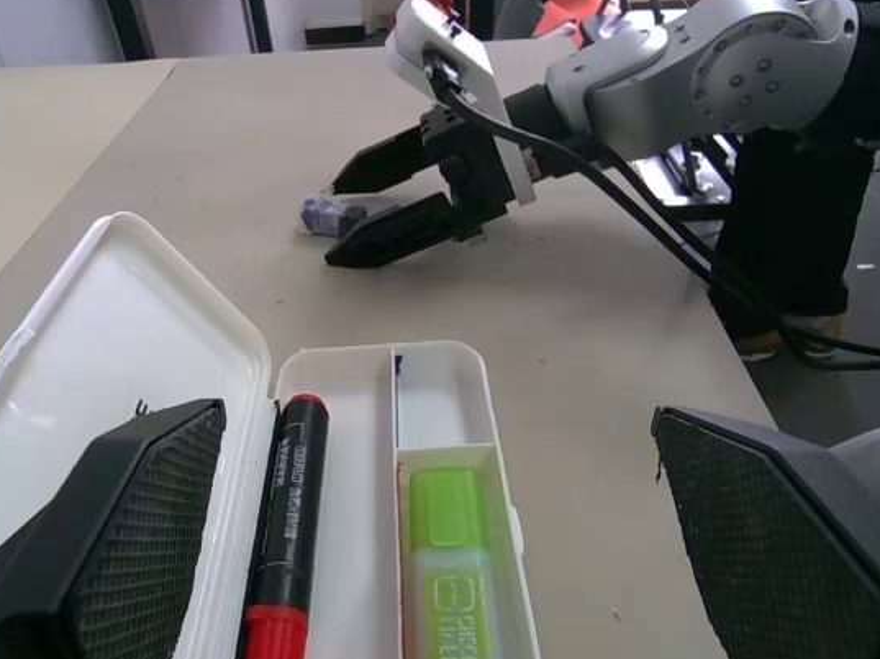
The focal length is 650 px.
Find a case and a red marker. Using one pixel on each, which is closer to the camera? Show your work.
Case: pixel (127, 333), depth ≈ 21.7 cm
Red marker: pixel (276, 618), depth ≈ 18.6 cm
Compare the depths: 18.6 < 21.7
Closer to the camera: red marker
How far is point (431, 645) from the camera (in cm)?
18.4
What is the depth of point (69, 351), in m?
0.19
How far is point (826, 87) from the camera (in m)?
0.29
